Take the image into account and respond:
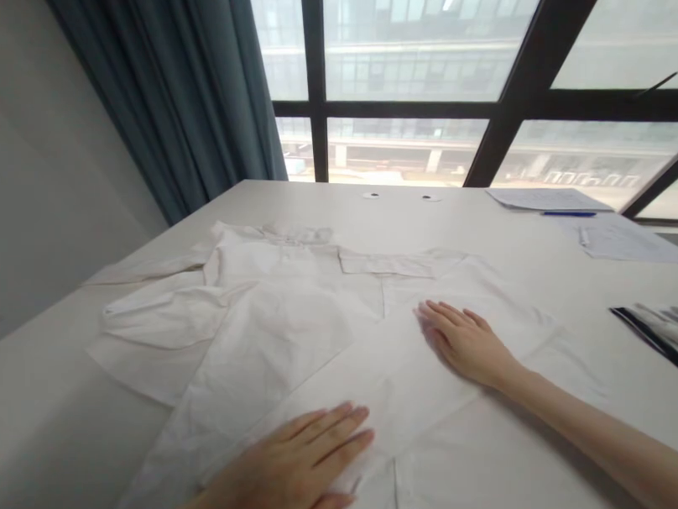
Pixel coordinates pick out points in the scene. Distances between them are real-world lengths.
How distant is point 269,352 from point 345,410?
0.133 metres

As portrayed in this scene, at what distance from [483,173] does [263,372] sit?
57.45 inches

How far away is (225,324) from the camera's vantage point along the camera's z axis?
373mm

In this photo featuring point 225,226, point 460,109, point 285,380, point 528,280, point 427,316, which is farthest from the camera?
point 460,109

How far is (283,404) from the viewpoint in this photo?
277mm

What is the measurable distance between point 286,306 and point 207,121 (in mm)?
1208

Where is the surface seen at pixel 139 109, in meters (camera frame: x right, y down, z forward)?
(-0.777, -0.744, 1.088)

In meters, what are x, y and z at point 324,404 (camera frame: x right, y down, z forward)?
(-0.017, 0.226, 0.278)

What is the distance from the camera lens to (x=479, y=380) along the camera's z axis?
28.9cm

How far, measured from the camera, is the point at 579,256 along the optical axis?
0.570 m

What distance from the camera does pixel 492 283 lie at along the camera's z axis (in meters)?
0.478

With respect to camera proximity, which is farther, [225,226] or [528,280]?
[225,226]

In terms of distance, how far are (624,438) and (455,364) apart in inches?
5.92

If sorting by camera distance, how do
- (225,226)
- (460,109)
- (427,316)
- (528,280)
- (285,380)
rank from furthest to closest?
(460,109), (225,226), (528,280), (427,316), (285,380)

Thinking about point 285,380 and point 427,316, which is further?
point 427,316

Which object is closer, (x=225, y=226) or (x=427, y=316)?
(x=427, y=316)

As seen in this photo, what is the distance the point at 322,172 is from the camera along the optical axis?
4.774ft

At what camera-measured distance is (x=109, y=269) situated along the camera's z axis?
20.85 inches

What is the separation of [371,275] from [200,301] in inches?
11.64

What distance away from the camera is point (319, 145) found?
4.274 feet

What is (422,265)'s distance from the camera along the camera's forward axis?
0.527m

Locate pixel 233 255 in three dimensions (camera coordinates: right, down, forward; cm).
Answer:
(-19.3, 0.4, 48.2)

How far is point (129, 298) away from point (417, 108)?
145.6 cm
